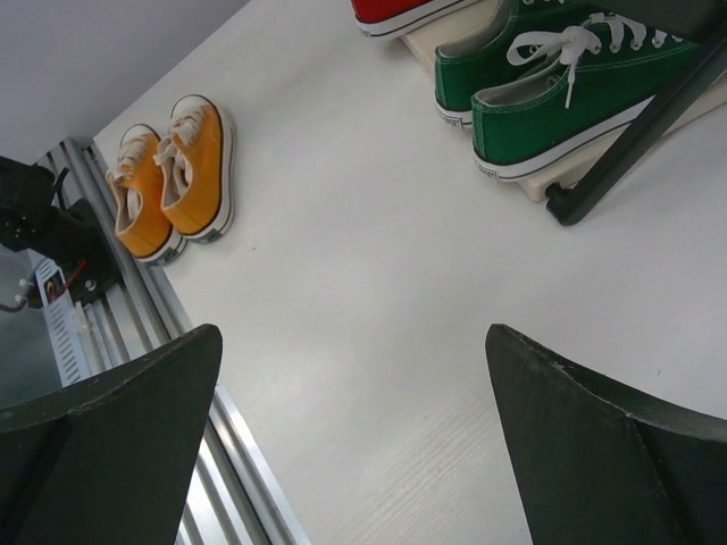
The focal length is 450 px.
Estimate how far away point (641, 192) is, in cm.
36.8
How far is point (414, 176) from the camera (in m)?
0.463
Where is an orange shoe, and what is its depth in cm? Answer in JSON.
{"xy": [193, 158], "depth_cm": 52.3}
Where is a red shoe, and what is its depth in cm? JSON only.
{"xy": [384, 19], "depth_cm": 50.8}
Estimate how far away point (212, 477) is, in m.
0.397
